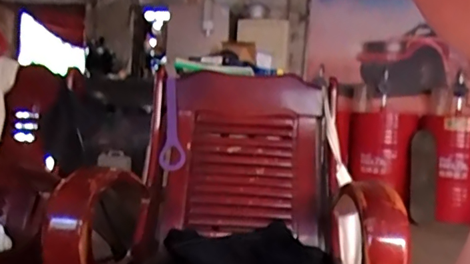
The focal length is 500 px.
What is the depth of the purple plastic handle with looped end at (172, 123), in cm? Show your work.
Edge pixels: (175, 78), (167, 170)
Actual size ≈ 30.9 cm
Size in pixels = √((175 - 167)² + (170 - 78)²) = 92 px
Distance = focal length × actual size / size in pixels = 500 × 30.9 / 92 = 167.9 cm
